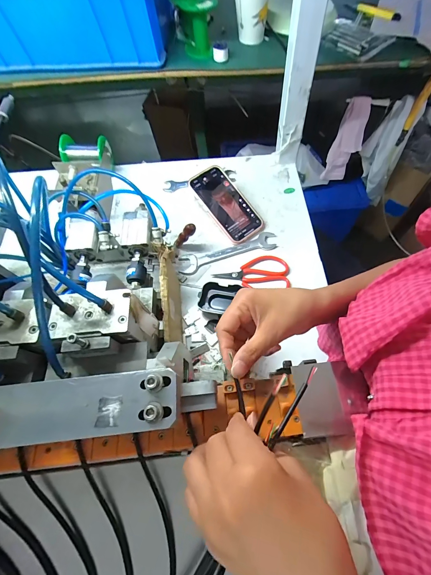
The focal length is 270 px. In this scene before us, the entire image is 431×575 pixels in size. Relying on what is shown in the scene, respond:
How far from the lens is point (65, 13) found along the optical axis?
46.1 cm

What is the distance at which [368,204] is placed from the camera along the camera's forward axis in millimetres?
995

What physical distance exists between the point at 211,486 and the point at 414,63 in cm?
75.1

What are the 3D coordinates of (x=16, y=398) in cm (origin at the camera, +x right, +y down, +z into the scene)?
(-13.8, 7.9, 20.7)

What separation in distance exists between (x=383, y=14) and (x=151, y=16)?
490 mm

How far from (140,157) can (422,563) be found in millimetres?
1956

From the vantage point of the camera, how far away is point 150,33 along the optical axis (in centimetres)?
46.8

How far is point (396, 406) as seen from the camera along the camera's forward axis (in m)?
0.193

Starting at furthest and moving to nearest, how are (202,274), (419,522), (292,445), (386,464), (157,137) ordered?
(157,137)
(202,274)
(292,445)
(386,464)
(419,522)

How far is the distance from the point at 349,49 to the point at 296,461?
69.5cm

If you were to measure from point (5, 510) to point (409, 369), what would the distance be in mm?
363

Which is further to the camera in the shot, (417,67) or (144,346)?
(417,67)

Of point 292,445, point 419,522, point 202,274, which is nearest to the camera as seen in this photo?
point 419,522

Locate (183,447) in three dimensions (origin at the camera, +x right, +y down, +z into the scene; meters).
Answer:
(-0.027, 0.147, 0.251)

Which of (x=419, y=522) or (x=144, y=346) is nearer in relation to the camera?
(x=419, y=522)

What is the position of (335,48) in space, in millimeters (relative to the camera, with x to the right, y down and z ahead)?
(238, -466, 500)

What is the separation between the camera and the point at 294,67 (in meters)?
0.400

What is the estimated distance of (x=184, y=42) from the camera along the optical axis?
565 mm

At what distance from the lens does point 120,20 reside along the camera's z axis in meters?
0.458

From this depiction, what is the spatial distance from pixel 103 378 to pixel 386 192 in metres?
1.161

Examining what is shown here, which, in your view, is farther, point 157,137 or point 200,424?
point 157,137

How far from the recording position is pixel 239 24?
524mm

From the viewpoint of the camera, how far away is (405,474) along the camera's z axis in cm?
17.0
